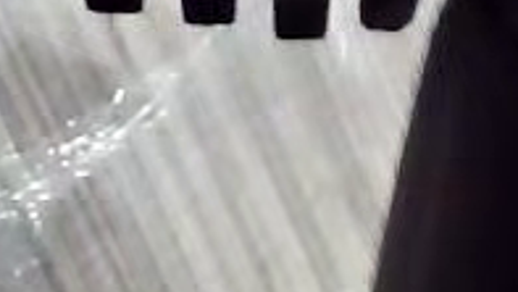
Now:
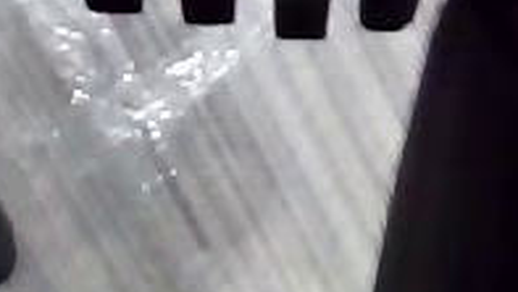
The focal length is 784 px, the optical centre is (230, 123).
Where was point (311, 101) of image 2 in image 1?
[197, 184]
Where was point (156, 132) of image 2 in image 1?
[33, 214]
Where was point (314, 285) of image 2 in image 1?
out of view
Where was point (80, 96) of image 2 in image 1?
out of view
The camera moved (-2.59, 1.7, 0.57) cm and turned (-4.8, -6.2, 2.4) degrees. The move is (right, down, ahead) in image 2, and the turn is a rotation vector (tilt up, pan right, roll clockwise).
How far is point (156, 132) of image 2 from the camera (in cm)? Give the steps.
Same point in image 1: (33, 214)
Lens distortion: small
Without the rotation = (33, 214) rotated by (4.8, 6.2, -2.4) degrees = (125, 153)
Parallax in x = 125 - 156 = -31 px
Pixels from centre = 125 - 230 = -105 px
Depth = (focal length × move right - pixels from centre × move ahead) / parallax = (784 × (-2.59) - (-105) × 0.57) / (-31) = (-2030.56 - (-59.85)) / (-31) = -1970.71 / (-31) = 63.6 cm
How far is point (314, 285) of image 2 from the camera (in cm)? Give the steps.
Same point in image 1: out of view, so can't triangulate
Depth ≈ 71.5 cm
